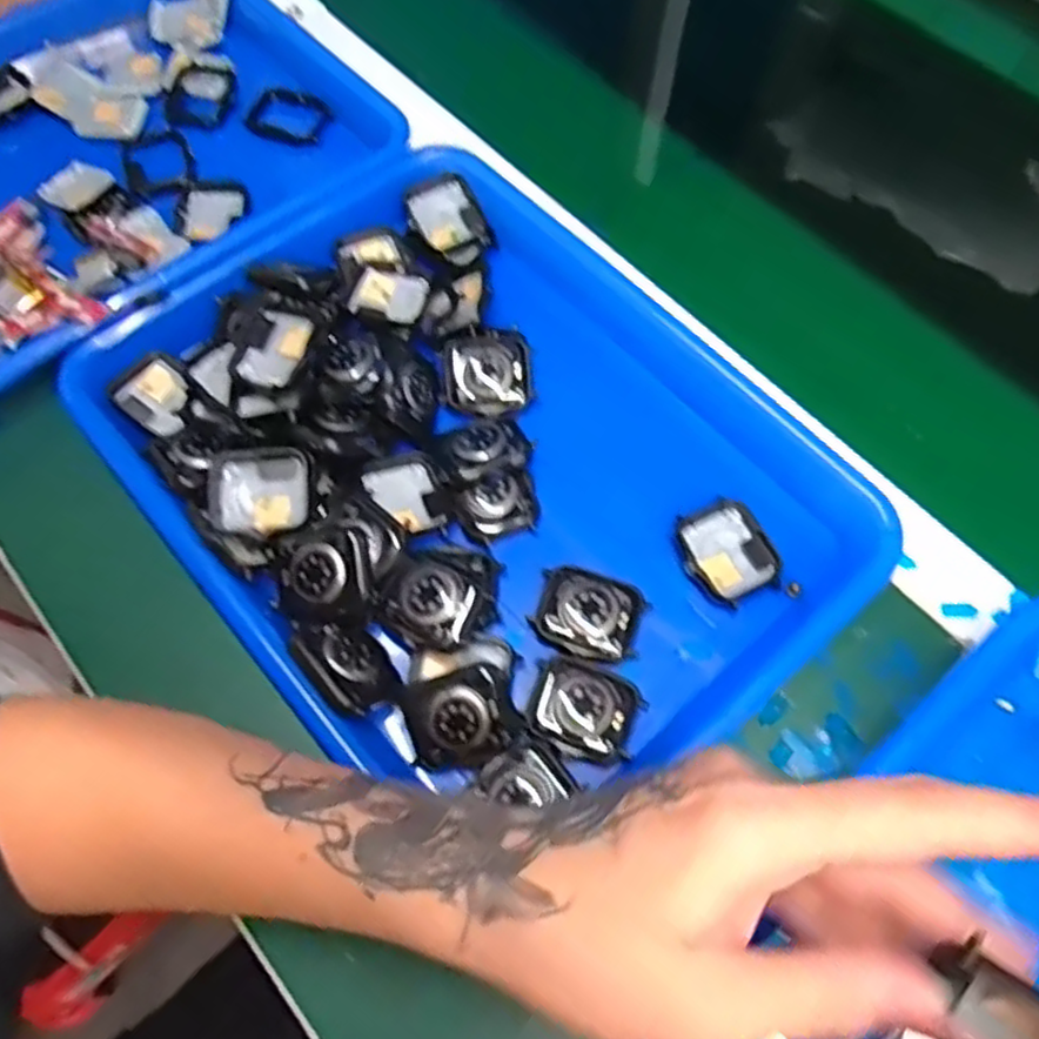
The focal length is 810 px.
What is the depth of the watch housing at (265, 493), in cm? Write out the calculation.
Edge pixels: (206, 493), (311, 493)
Actual span ≈ 4.6 cm
Span in pixels = 311 - 206 = 105 px
Distance = focal length × actual span / span in pixels = 810 × 4.6 / 105 = 35.5 cm
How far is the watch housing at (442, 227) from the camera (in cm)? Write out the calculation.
Edge pixels: (425, 182), (469, 267)
Actual span ≈ 5.2 cm
Span in pixels = √((469 - 425)² + (267 - 182)²) = 96 px
Distance = focal length × actual span / span in pixels = 810 × 5.2 / 96 = 43.9 cm
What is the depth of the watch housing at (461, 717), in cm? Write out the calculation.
Edge pixels: (413, 748), (522, 716)
Actual span ≈ 4.6 cm
Span in pixels = √((522 - 413)² + (748 - 716)²) = 114 px
Distance = focal length × actual span / span in pixels = 810 × 4.6 / 114 = 32.7 cm
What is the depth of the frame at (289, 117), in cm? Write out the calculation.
Edge pixels: (252, 105), (329, 124)
Actual span ≈ 4.8 cm
Span in pixels = √((329 - 252)² + (124 - 105)²) = 79 px
Distance = focal length × actual span / span in pixels = 810 × 4.8 / 79 = 49.2 cm
